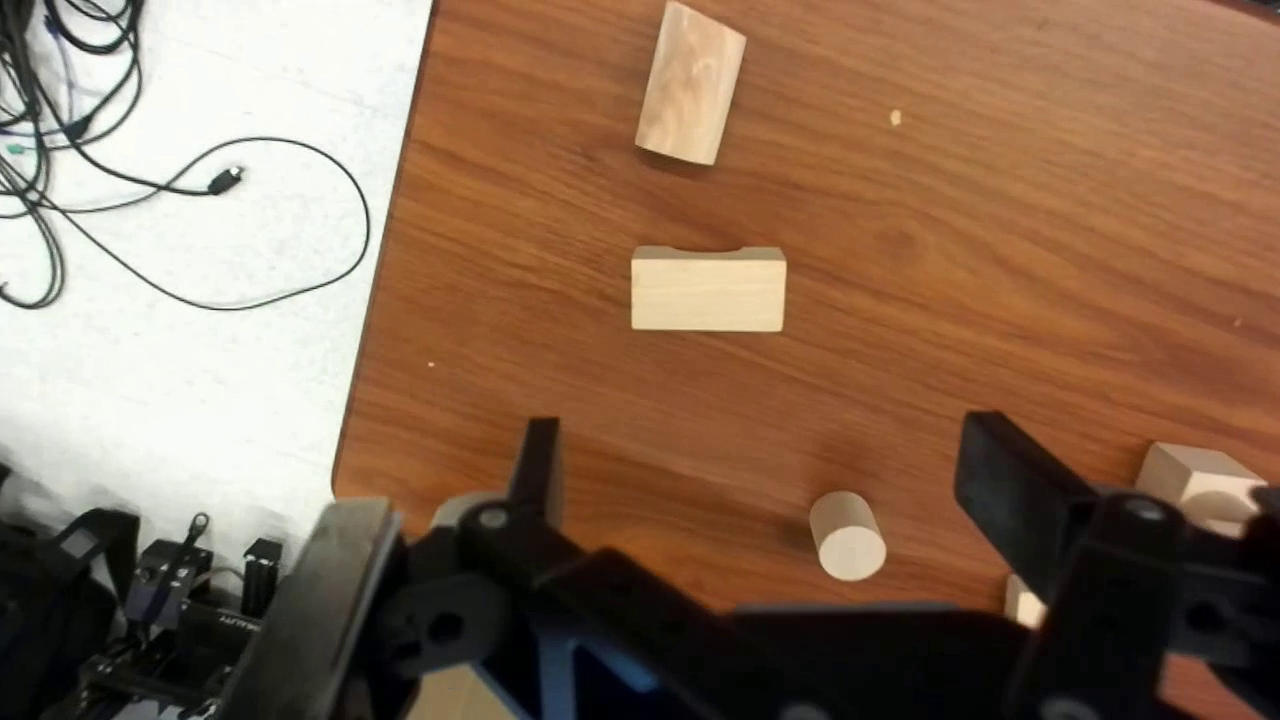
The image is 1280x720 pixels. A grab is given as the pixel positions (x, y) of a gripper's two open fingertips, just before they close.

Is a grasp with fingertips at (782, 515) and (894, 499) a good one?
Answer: Yes

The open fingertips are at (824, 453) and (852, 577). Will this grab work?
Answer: Yes

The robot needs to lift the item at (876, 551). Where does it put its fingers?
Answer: [[788, 529], [894, 503]]

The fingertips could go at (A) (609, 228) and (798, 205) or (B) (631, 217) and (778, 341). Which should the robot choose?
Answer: B

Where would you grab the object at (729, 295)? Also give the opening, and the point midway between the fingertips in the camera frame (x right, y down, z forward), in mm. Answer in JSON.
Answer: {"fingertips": [[705, 339], [708, 221]], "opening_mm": 51, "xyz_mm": [28, -34, 313]}

